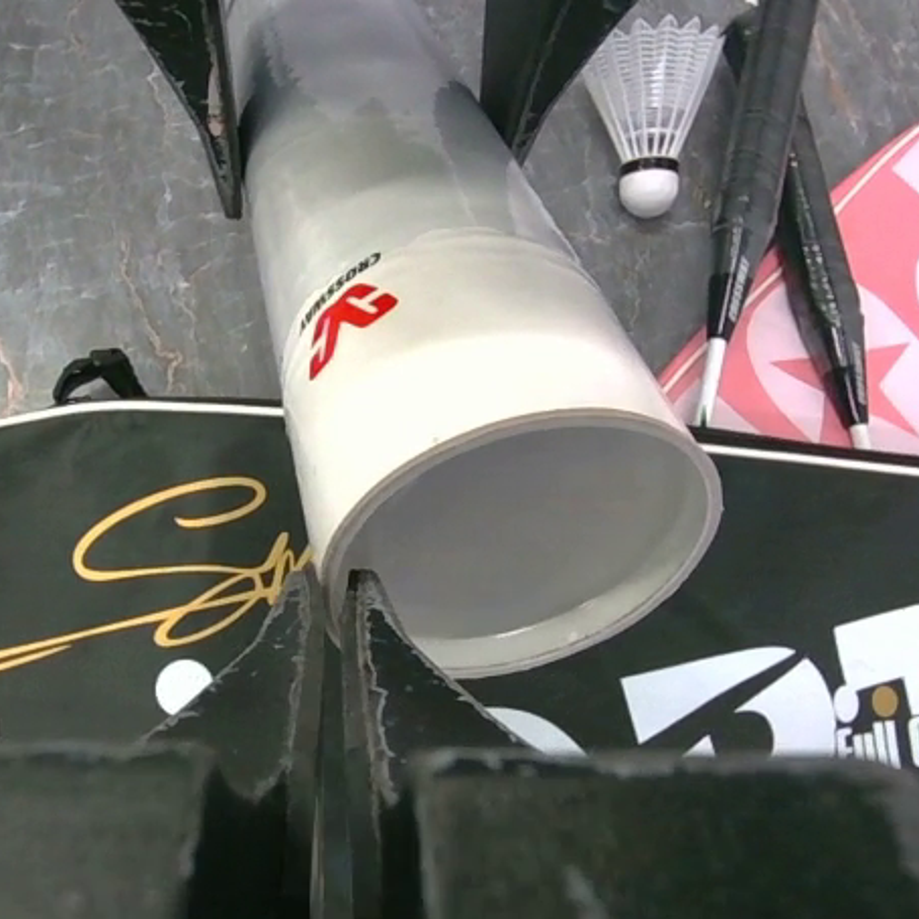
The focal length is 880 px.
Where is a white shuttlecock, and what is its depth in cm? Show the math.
Pixel: (650, 65)
Edge pixels: (590, 94), (693, 125)
Apparent span = sqrt((693 - 590)^2 + (125 - 94)^2) = 108 px
Actual span: about 4.9 cm
Depth = focal length * actual span / apparent span = 880 * 4.9 / 108 = 39.9 cm
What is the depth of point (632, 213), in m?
0.412
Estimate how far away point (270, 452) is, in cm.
31.1
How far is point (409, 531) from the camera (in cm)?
14.2
